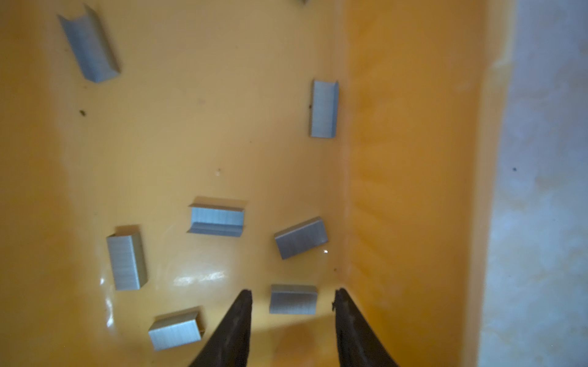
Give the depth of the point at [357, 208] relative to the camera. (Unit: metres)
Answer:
Roughly 0.111 m.
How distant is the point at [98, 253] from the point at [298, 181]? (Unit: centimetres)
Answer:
Somewhere around 11.2 cm.
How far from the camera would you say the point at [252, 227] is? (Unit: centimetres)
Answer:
It's 11.3 cm away.
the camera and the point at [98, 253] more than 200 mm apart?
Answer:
no
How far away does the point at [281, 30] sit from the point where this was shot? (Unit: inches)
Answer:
4.0 in.
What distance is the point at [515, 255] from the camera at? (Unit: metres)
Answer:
Approximately 0.131 m.
